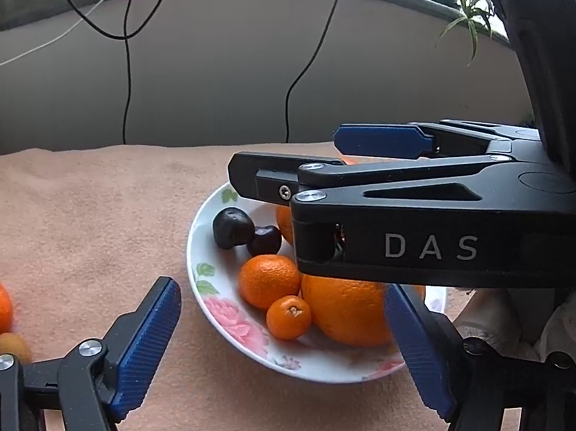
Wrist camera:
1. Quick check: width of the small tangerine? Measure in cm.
2.5 centimeters
